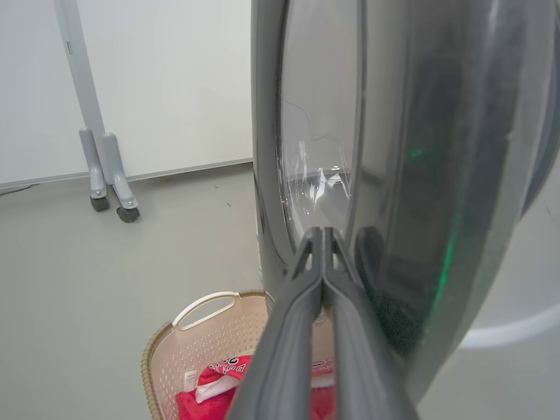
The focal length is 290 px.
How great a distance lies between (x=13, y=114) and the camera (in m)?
0.913

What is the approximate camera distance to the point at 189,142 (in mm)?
1058

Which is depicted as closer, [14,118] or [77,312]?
[77,312]

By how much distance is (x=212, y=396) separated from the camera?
0.391 meters

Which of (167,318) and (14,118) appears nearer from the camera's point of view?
(167,318)

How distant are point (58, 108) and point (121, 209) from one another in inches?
14.41

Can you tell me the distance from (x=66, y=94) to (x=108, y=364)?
829 millimetres

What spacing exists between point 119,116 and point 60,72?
0.618ft

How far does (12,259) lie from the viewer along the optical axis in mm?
735

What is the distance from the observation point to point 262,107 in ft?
1.291

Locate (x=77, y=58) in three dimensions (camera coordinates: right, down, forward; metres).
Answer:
(-0.564, -0.423, 0.878)

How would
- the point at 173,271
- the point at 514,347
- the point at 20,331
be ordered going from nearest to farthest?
1. the point at 514,347
2. the point at 20,331
3. the point at 173,271

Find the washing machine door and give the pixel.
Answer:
(403, 146)

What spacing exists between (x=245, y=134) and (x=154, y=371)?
0.905 m

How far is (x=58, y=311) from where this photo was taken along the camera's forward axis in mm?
596

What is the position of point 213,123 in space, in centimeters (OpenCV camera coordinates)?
(-23.1, -30.2, 106.2)

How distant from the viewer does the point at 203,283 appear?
0.679 m

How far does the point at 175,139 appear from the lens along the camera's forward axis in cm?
103.9
